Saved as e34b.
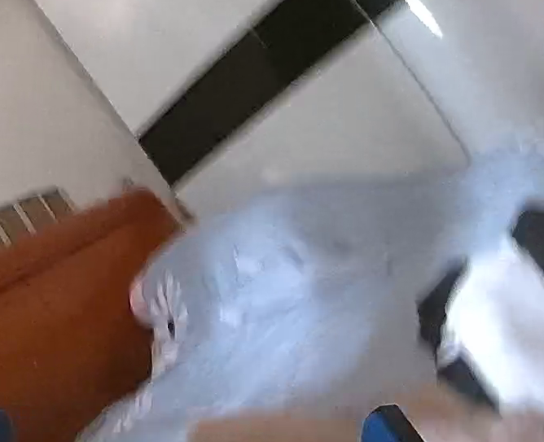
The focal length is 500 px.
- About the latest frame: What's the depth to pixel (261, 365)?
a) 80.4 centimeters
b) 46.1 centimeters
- a
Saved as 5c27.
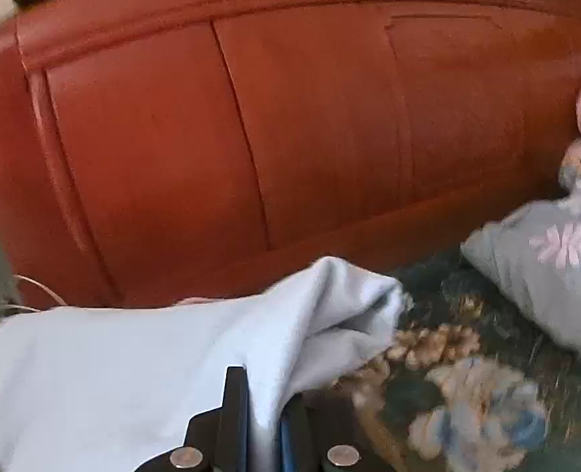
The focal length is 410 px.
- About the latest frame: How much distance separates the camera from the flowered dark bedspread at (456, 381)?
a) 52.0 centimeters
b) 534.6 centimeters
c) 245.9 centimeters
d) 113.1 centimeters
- a
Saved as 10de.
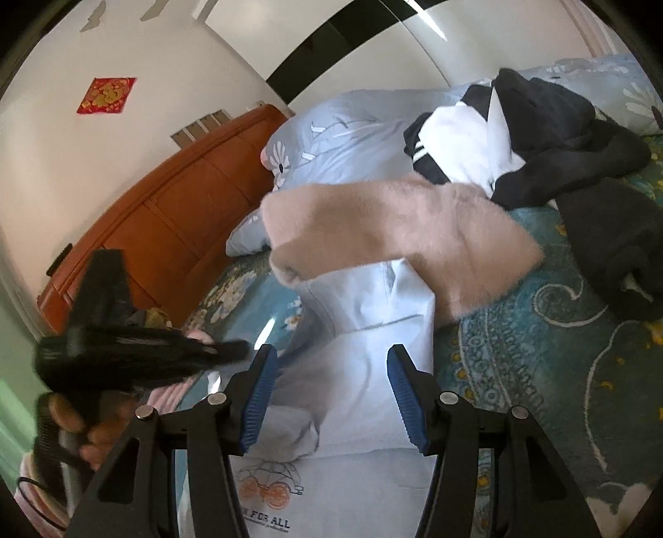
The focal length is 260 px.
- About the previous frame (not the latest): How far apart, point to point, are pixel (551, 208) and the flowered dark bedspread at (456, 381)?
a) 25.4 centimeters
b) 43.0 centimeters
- b
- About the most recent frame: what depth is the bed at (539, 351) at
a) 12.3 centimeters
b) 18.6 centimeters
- a
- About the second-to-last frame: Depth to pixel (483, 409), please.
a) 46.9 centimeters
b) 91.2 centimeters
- a
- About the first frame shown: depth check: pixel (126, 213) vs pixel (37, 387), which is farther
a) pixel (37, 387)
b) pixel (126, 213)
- b
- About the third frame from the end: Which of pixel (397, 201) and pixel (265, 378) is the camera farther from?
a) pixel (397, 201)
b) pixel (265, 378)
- a
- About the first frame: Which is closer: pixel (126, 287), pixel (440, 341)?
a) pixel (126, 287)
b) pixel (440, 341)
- b
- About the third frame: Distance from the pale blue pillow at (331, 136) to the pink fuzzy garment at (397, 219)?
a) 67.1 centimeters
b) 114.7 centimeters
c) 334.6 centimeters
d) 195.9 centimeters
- a
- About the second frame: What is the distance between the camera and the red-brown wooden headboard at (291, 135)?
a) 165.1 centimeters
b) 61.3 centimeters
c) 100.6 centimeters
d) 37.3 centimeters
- b
